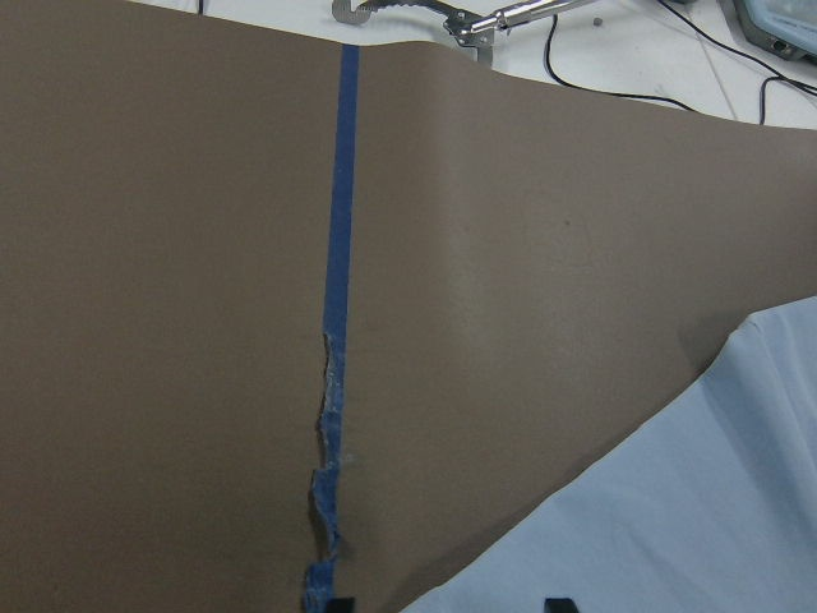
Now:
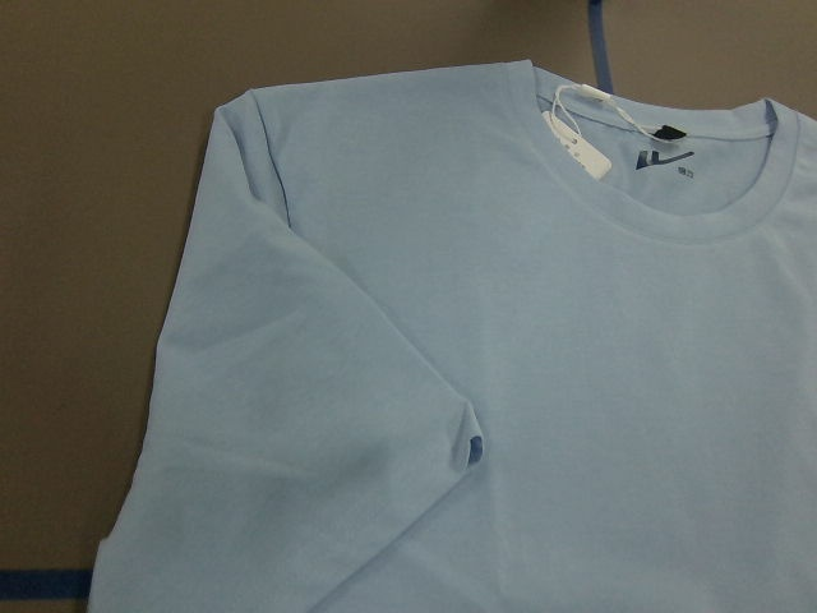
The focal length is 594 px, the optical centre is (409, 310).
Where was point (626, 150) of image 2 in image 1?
out of view
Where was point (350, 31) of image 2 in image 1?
[759, 250]
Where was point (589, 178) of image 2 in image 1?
out of view
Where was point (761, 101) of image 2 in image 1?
out of view
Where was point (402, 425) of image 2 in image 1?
out of view
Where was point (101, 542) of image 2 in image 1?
out of view
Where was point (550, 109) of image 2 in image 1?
out of view
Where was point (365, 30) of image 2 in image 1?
[770, 248]
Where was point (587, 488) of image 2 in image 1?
out of view
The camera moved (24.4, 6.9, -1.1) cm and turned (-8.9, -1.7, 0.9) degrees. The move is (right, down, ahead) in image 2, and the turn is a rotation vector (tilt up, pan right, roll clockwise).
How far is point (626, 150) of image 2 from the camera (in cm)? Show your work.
Match in image 1: out of view, so can't triangulate
Depth: about 34.3 cm
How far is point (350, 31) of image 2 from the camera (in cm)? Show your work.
Match in image 1: (759, 250)
Lens distortion: small
With the camera's turn undone = (759, 250) rotated by (8.9, 1.7, -0.9) degrees = (792, 146)
Parallax in x = 792 - 350 = 442 px
Pixels from centre = 792 - 409 = 383 px
Depth = (focal length * move right - pixels from centre * move ahead) / parallax = (594 * 24.4 - 383 * (-1.1)) / 442 = (14493.6 - (-421.3)) / 442 = 14914.9 / 442 = 33.7 cm
